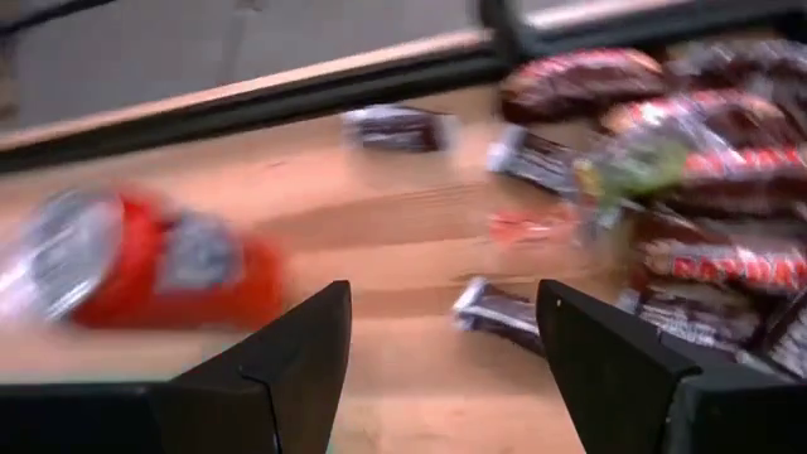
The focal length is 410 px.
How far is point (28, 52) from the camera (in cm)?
185.4
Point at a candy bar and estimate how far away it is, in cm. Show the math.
Position in the image: (568, 83)
Opposite edges: (574, 52), (586, 114)
Size in the image = √((586 − 574)² + (114 − 52)²) = 63 px
True size ≈ 3.7 cm
Depth = focal length × true size ÷ size in the image = 410 × 3.7 ÷ 63 = 24.1 cm
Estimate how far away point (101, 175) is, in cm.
33.6
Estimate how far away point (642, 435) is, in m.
0.065
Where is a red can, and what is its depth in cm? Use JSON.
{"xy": [141, 265], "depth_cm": 16.1}
